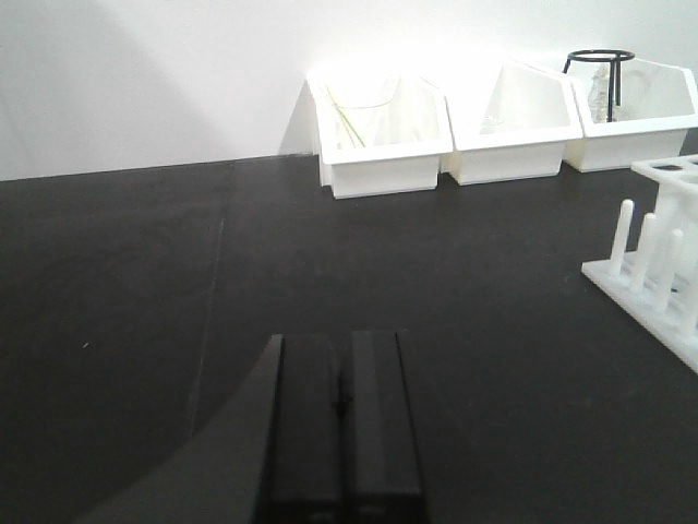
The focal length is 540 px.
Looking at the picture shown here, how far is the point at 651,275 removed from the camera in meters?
0.427

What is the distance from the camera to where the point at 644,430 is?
31.7 cm

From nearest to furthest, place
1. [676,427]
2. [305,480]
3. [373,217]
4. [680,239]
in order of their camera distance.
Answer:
[305,480] → [676,427] → [680,239] → [373,217]

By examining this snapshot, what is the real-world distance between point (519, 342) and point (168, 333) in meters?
0.273

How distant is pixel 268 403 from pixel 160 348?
1.163ft

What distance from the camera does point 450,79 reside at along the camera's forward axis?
816mm

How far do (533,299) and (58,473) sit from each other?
360 mm

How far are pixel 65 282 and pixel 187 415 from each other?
0.244 metres

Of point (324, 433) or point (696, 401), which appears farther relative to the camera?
point (696, 401)

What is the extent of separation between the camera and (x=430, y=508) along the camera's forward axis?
0.220 ft

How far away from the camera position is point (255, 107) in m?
0.806

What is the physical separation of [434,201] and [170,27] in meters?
0.435

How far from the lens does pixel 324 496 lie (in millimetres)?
73

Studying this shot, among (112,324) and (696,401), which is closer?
(696,401)

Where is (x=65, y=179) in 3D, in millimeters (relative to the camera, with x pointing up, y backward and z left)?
(87, -791, 399)

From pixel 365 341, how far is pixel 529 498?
0.749 ft

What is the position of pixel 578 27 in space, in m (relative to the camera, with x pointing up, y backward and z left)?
(0.320, -0.820, -0.364)

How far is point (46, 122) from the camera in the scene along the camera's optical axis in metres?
0.771

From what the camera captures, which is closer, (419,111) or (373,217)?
(373,217)

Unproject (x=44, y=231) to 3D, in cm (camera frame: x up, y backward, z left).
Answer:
(0.8, -62.8, 34.2)

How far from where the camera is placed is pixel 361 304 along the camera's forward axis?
1.487ft

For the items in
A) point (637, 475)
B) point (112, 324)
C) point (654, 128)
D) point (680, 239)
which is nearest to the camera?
point (637, 475)

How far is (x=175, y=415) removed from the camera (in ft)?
1.153
